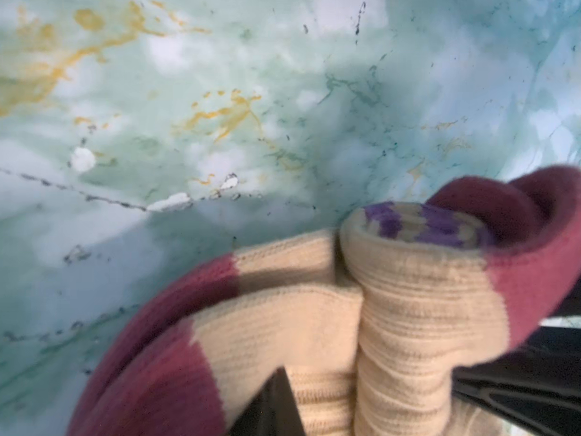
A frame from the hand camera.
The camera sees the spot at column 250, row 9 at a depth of 87 mm.
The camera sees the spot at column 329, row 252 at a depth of 94 mm.
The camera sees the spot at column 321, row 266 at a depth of 92 mm.
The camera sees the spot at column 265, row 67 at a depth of 92 mm.
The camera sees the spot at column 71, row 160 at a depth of 66 mm.
